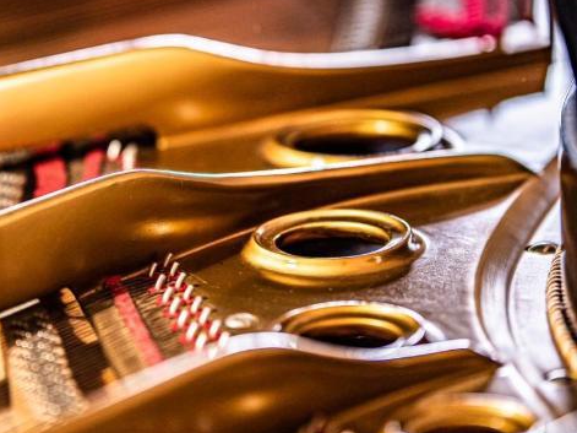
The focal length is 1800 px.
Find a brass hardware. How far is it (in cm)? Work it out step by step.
Pixel: (353, 137)
Opposite edges: (262, 149), (441, 126)
Size in pixels = √((441 − 262)² + (149 − 126)²) = 180 px
Physical size ≈ 12.5 cm
Distance from the camera = focal length × physical size / size in pixels = 1800 × 12.5 / 180 = 125.0 cm
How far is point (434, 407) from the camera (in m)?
0.88
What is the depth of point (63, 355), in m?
0.96
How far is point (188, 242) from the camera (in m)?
1.07
